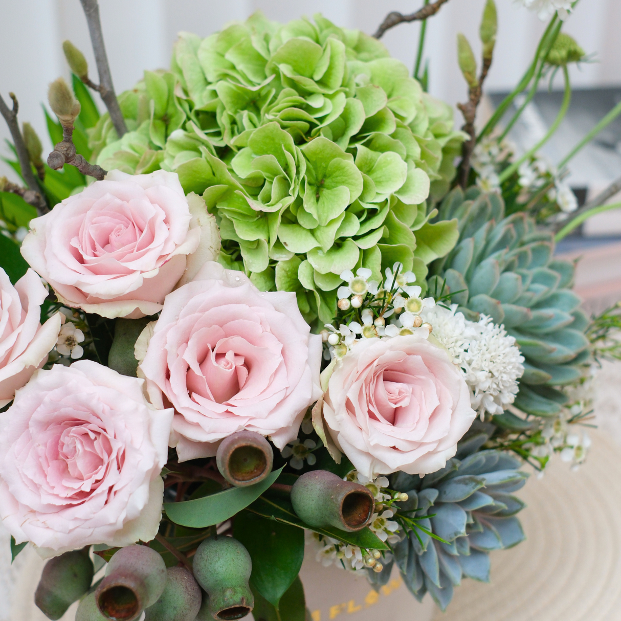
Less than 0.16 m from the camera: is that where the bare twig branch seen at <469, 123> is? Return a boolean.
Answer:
False
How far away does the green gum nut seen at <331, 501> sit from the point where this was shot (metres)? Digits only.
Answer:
0.284
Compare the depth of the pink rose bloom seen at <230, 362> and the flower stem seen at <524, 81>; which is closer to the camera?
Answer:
pink rose bloom
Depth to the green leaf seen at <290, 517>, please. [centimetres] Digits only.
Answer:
31.0
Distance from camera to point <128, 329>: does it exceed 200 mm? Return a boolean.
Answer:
True
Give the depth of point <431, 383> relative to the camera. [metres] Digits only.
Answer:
0.314
